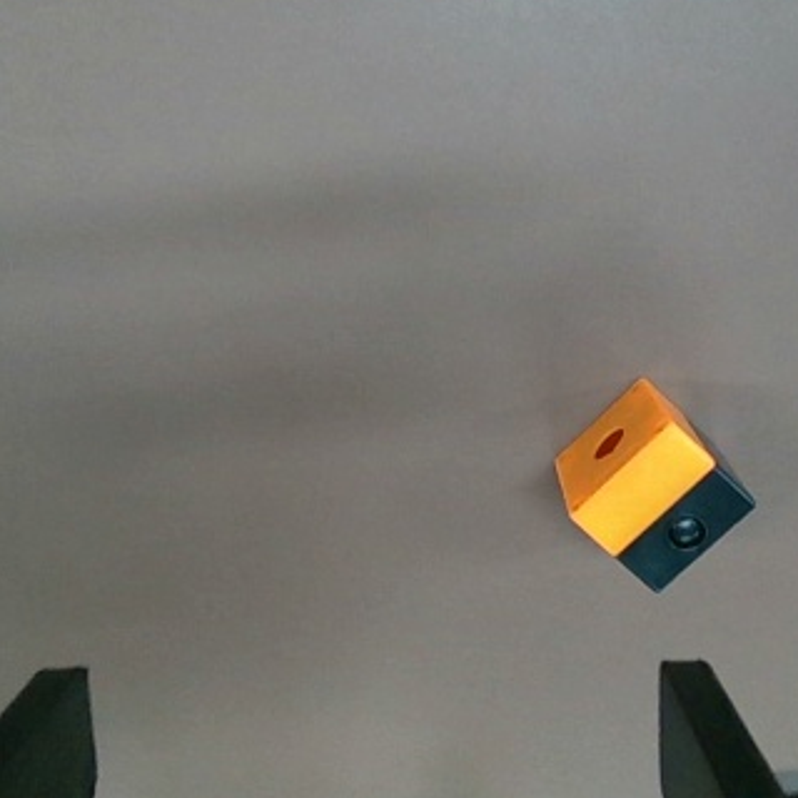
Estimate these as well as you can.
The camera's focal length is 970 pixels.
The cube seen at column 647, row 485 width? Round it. Approximately 9 cm.
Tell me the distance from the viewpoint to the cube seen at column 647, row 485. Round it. It's roughly 48 cm from the lens.
